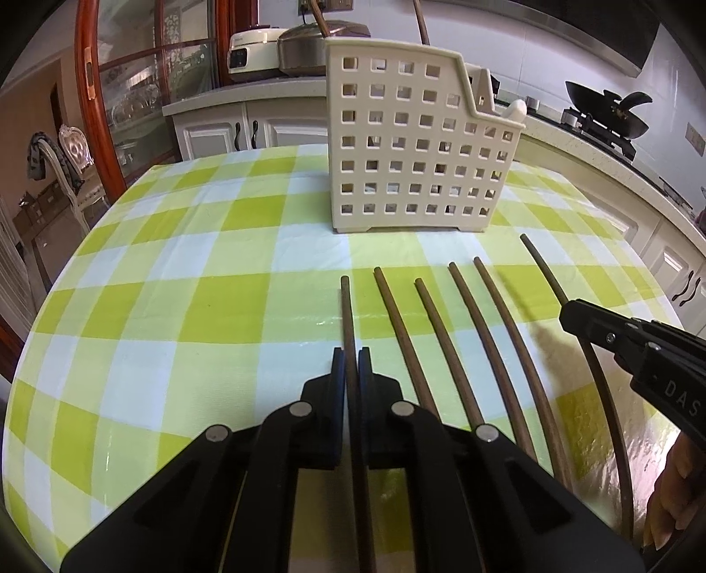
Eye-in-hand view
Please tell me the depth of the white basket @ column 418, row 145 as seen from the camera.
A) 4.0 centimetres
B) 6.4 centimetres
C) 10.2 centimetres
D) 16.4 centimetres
D

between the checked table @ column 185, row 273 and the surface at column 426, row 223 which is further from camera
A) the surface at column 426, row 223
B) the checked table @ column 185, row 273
A

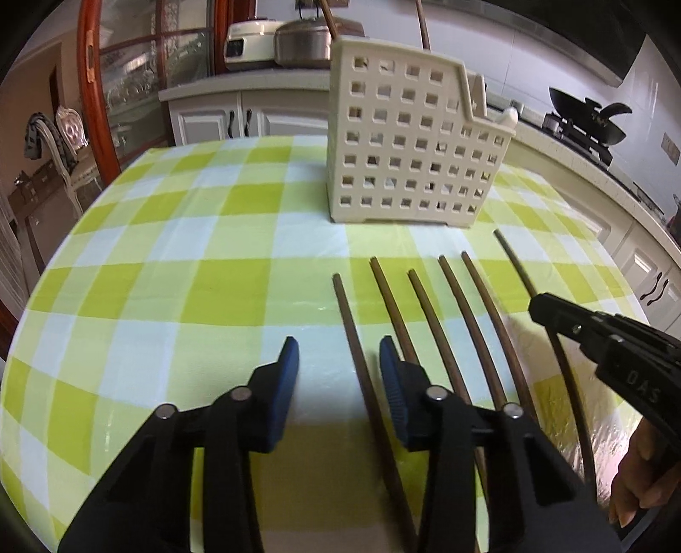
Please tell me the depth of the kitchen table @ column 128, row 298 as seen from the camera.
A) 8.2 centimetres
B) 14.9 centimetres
B

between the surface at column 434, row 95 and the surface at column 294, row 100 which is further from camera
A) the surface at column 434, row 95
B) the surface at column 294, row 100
B

